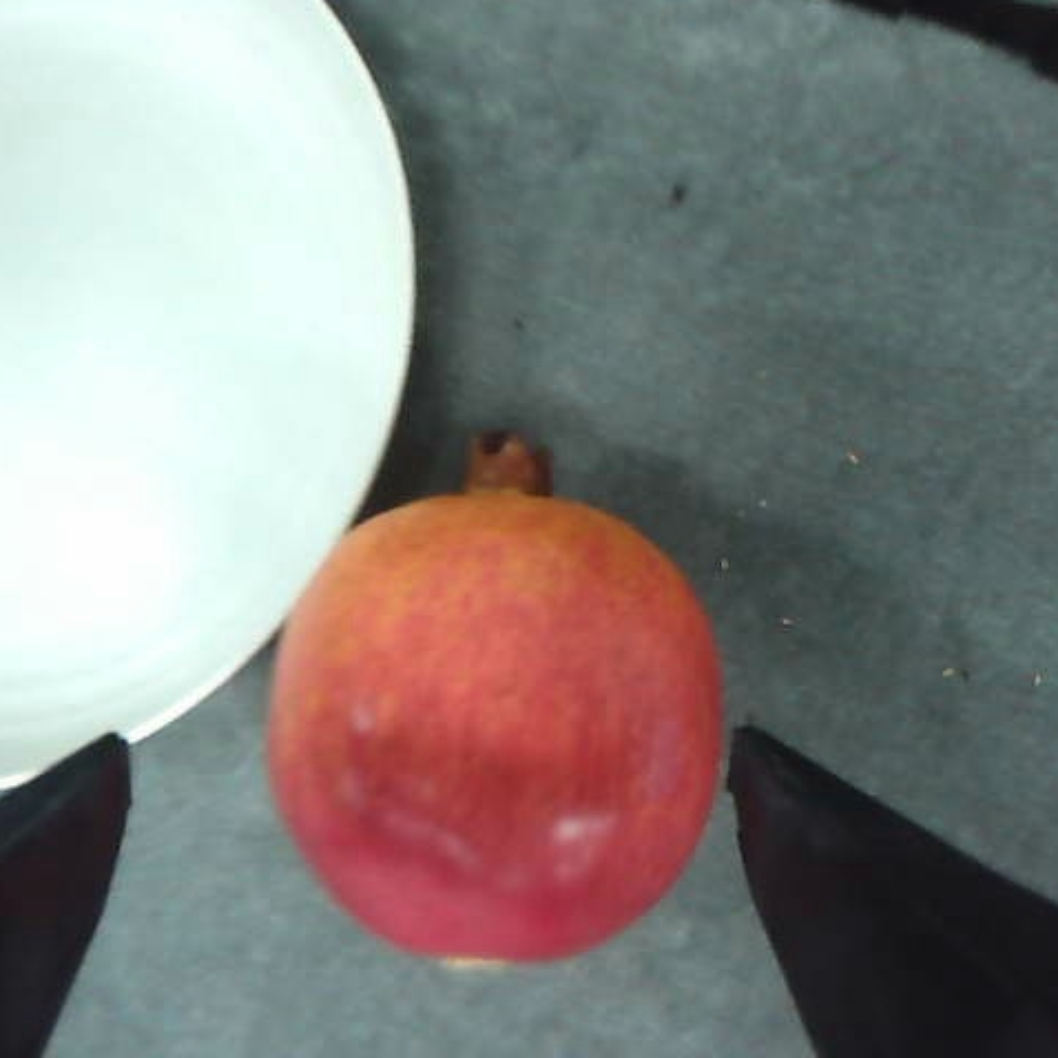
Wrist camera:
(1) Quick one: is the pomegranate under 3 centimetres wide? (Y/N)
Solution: N.
